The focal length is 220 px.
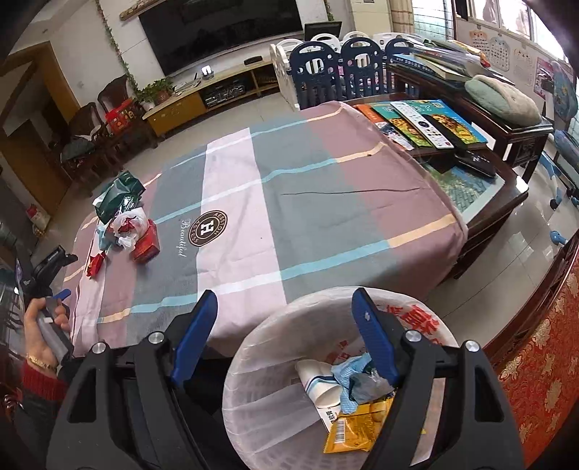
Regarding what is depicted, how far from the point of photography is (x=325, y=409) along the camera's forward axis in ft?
0.884

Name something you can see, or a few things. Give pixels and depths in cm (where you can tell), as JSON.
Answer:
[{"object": "red box", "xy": [146, 244], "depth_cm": 36.5}, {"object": "white-lined trash bin", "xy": [260, 380], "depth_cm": 25.0}, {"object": "yellow wrapper", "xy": [356, 426]}, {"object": "red patterned rug", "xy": [542, 361]}]

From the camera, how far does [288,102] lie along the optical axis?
5.702 feet

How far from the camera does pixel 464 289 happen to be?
59.4 cm

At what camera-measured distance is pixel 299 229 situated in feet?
1.091

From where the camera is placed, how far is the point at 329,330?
0.961 feet

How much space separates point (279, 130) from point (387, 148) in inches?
11.00

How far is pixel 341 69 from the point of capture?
1.242m

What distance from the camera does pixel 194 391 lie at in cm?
25.0

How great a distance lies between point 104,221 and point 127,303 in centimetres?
26.8

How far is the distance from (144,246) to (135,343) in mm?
183

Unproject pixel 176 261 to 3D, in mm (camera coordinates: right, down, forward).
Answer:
(-192, 47, 352)

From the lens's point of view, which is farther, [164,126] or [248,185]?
[164,126]

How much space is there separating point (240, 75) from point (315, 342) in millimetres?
2393

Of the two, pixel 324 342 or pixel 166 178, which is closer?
pixel 324 342

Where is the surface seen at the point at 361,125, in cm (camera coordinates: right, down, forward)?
(17.5, -25.3, 45.6)

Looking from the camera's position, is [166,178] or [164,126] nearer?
[166,178]

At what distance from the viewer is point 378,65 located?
47.48 inches
